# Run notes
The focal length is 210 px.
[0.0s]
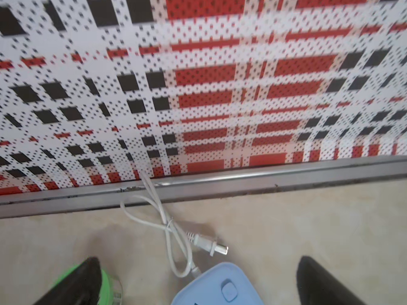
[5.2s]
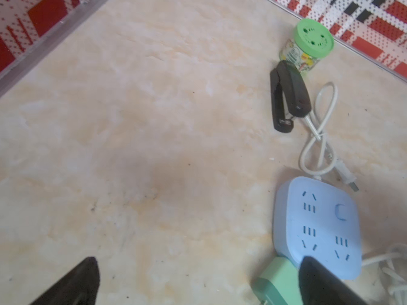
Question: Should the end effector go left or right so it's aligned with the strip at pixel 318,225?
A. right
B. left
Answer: A

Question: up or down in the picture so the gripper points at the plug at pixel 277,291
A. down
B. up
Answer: A

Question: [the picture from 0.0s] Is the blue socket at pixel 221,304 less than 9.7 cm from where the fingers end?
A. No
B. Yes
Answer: A

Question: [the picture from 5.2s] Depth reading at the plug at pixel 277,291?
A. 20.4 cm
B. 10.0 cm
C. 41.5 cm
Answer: A

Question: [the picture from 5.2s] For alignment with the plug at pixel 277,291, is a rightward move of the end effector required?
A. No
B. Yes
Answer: B

